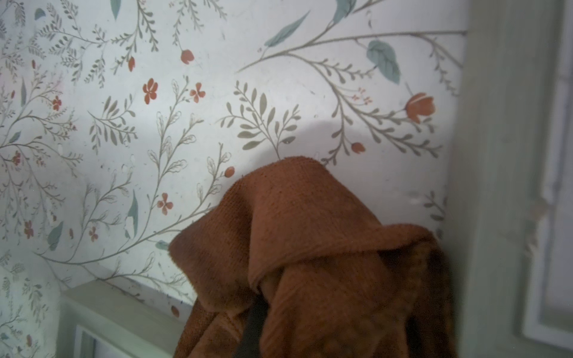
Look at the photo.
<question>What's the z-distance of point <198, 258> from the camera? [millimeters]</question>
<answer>About 93 millimeters.</answer>
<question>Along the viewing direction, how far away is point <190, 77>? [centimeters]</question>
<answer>I'd estimate 13.8 centimeters.</answer>
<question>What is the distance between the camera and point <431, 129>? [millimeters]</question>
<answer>Approximately 90 millimeters.</answer>
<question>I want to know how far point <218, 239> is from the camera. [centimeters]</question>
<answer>Estimated at 9.3 centimeters.</answer>
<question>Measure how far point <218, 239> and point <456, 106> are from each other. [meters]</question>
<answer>About 0.119 meters apart.</answer>
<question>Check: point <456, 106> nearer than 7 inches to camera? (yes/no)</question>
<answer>yes</answer>
